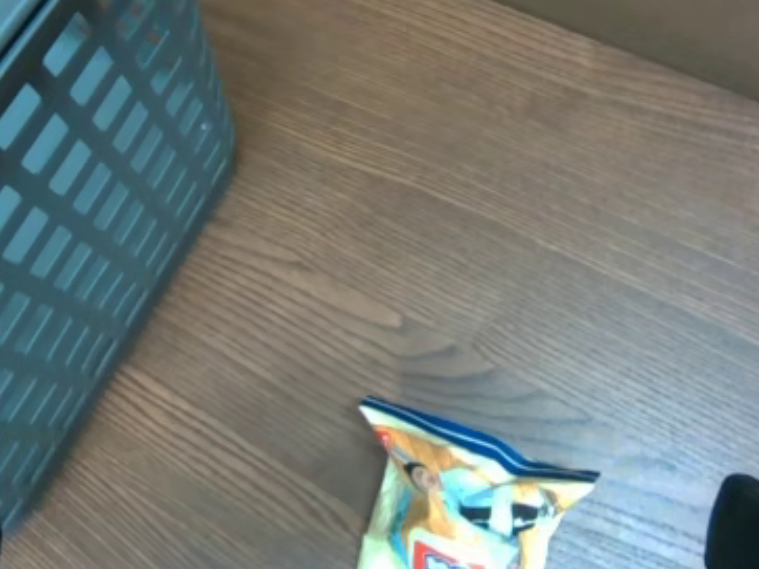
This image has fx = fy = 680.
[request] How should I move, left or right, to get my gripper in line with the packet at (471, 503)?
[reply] right
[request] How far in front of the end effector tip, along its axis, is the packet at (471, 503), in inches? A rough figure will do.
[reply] 8
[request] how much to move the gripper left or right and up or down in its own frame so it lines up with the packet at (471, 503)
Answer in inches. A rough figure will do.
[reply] right by 3 and down by 7
